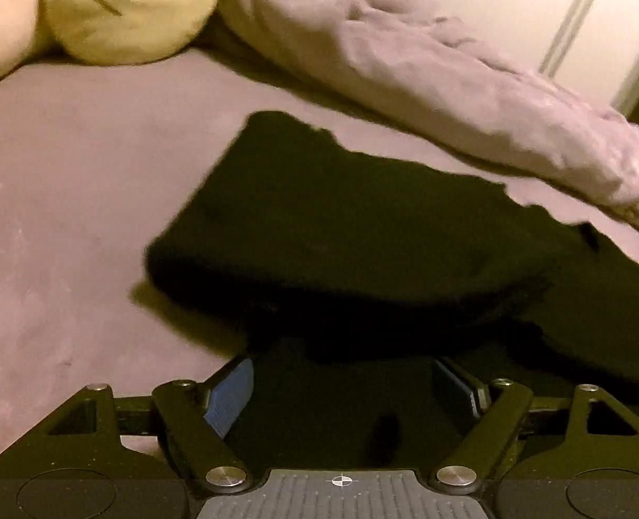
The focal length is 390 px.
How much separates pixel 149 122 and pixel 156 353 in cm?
24.8

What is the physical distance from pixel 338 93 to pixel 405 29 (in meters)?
0.156

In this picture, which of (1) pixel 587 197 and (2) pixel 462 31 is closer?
(1) pixel 587 197

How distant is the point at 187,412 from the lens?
0.084 m

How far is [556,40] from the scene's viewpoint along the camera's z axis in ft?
4.917

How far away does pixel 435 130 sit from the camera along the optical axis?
472 millimetres

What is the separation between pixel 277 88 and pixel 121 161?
260 millimetres

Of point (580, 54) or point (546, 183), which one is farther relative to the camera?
point (580, 54)

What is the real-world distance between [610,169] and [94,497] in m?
0.694

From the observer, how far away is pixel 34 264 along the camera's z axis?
0.599ft

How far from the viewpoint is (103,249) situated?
20.9 centimetres

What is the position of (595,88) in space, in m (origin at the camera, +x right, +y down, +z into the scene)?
(1.446, -0.927, 1.558)

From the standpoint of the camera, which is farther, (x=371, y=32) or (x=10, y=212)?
(x=371, y=32)

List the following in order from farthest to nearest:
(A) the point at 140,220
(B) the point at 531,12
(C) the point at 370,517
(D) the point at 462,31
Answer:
(B) the point at 531,12 > (D) the point at 462,31 > (A) the point at 140,220 > (C) the point at 370,517

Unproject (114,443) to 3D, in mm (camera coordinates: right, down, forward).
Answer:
(-42, 36, 65)

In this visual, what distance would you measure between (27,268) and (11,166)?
12.2cm

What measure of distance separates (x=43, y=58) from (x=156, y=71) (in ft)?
0.608

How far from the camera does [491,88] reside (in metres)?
0.470

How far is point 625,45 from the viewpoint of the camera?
1350 millimetres

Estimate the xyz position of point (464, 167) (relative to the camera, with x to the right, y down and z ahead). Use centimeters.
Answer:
(18.1, -11.6, 46.2)

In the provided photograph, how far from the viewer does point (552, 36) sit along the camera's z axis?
1496mm

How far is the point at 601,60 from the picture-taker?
57.48 inches

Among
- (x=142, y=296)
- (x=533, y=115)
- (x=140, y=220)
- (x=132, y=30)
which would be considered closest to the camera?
(x=142, y=296)
